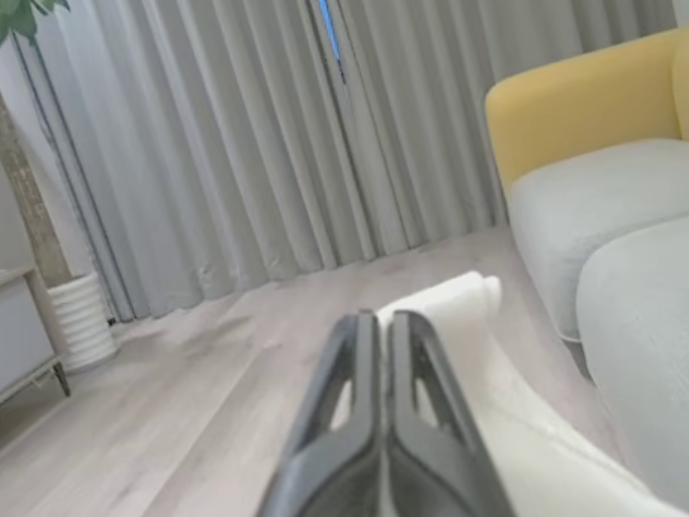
estimated depth of the spot at (249, 333): 278 cm
estimated depth of the spot at (181, 330): 314 cm
estimated depth of the spot at (108, 39): 344 cm
estimated depth of the spot at (231, 294): 361 cm
estimated depth of the spot at (39, 331): 258 cm
estimated depth of the spot at (436, 102): 332 cm
estimated depth of the spot at (132, 99): 348 cm
